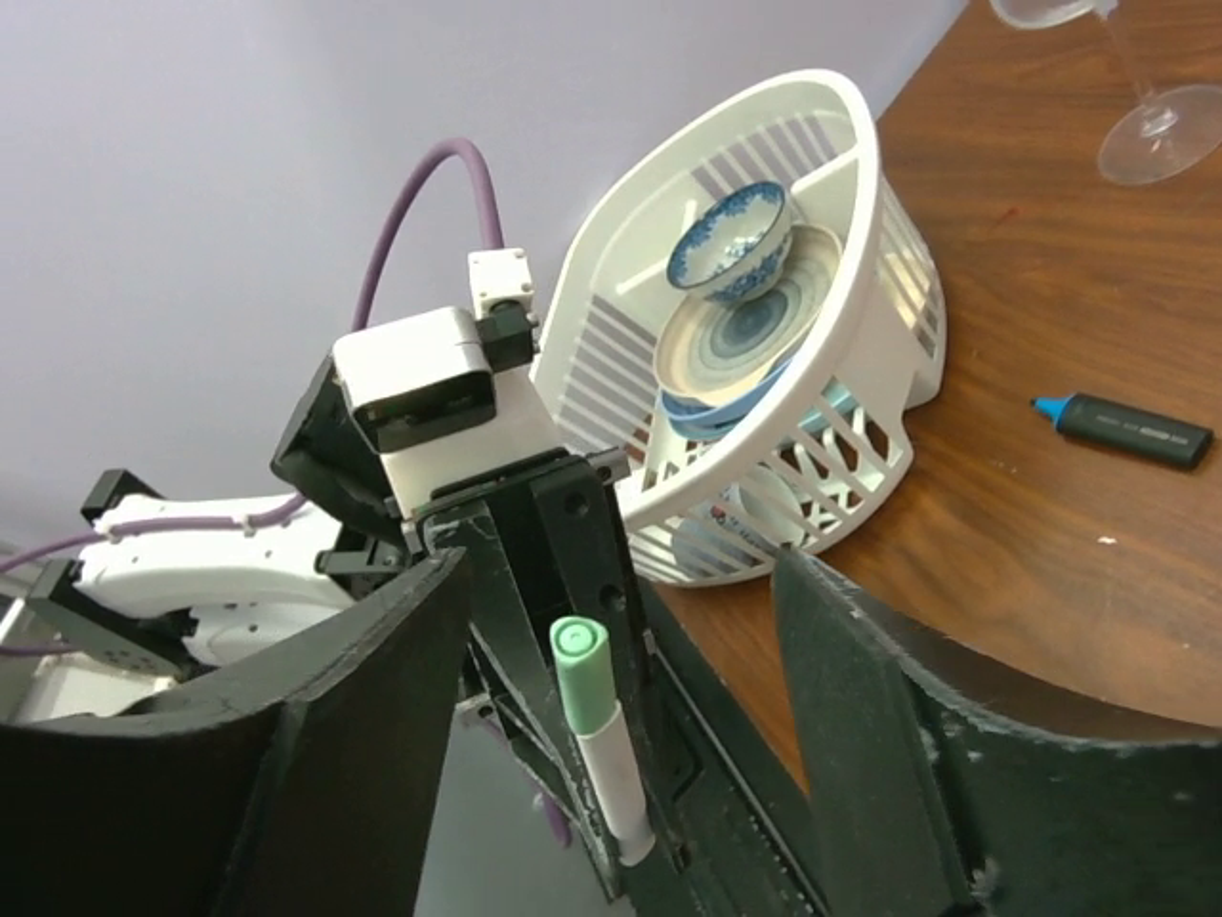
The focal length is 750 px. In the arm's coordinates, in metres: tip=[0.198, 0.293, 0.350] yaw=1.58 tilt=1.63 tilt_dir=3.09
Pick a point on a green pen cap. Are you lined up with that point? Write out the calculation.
Green pen cap: pixel (579, 639)
Where the gripper would land if lowered straight down: (1169, 903)
Gap right in the picture ~ -0.017 m
Gap up in the picture ~ -0.008 m, ignoring height (the point only appears above the landing spot because of the viewpoint)
Picture right, in the arm's axes = (cos(yaw), sin(yaw)) = (cos(1.58), sin(1.58)) = (-0.009, 1.000)
Picture up, in the arm's axes = (-sin(yaw), cos(yaw)) = (-1.000, -0.009)
Move = gap right * picture right + gap up * picture up = -0.017 * (-0.009, 1.000) + (-0.008) * (-1.000, -0.009) = (0.008, -0.017) m
Target = tip + move = (0.198, 0.293) + (0.008, -0.017) = (0.206, 0.276) m
Length of the move = sqrt(0.008**2 + (-0.017)**2) = 0.019 m
Lined up (within 0.02 m)? 0.019 < 0.02, so yes
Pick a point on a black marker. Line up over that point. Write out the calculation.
Black marker: pixel (1169, 440)
Where the gripper would land if lowered straight down: (1169, 903)
Gap right in the picture ~ 0.101 m
Gap up in the picture ~ 0.197 m
Picture right, in the arm's axes = (cos(yaw), sin(yaw)) = (cos(1.58), sin(1.58)) = (-0.009, 1.000)
Picture up, in the arm's axes = (-sin(yaw), cos(yaw)) = (-1.000, -0.009)
Move = gap right * picture right + gap up * picture up = 0.101 * (-0.009, 1.000) + 0.197 * (-1.000, -0.009) = (-0.198, 0.099) m
Target = tip + move = (0.198, 0.293) + (-0.198, 0.099) = (0.000, 0.392) m
Length of the move = sqrt((-0.198)**2 + 0.099**2) = 0.221 m
Already lined up (within 0.02 m)? 0.221 >= 0.02, so no
